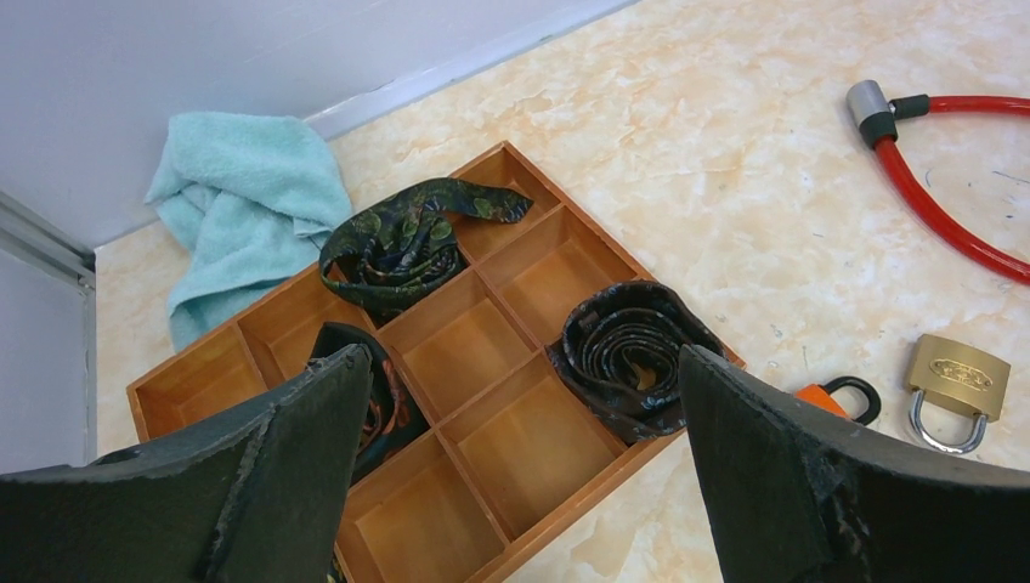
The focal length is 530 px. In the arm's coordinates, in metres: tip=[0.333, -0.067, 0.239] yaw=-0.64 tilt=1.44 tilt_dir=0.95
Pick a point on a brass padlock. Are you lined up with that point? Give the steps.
Brass padlock: at (956, 377)
Going straight down, the gripper lands at: (585, 491)
Gap right in the image ≈ 0.229 m
Gap up in the image ≈ 0.064 m
Image right, in the arm's axes = (cos(yaw), sin(yaw)) = (cos(-0.64), sin(-0.64)) = (0.802, -0.597)
Image up, in the arm's axes = (-sin(yaw), cos(yaw)) = (0.597, 0.802)
Move = gap right * image right + gap up * image up = 0.229 * (0.802, -0.597) + 0.064 * (0.597, 0.802) = (0.222, -0.085) m
New position = tip + move = (0.333, -0.067) + (0.222, -0.085) = (0.555, -0.152) m
Distance to move = sqrt(0.222^2 + (-0.085)^2) = 0.238 m
Lined up (within 0.02 m)? 0.238 >= 0.02, so no
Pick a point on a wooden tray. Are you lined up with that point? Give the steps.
Wooden tray: at (513, 464)
Going straight down, the gripper lands at: (585, 491)
Gap right in the image ≈ -0.051 m
Gap up in the image ≈ 0.028 m
Image right, in the arm's axes = (cos(yaw), sin(yaw)) = (cos(-0.64), sin(-0.64)) = (0.802, -0.597)
Image up, in the arm's axes = (-sin(yaw), cos(yaw)) = (0.597, 0.802)
Move = gap right * image right + gap up * image up = -0.051 * (0.802, -0.597) + 0.028 * (0.597, 0.802) = (-0.024, 0.053) m
New position = tip + move = (0.333, -0.067) + (-0.024, 0.053) = (0.309, -0.014) m
Distance to move = sqrt((-0.024)^2 + 0.053^2) = 0.058 m
Lined up (within 0.02 m)? 0.058 >= 0.02, so no
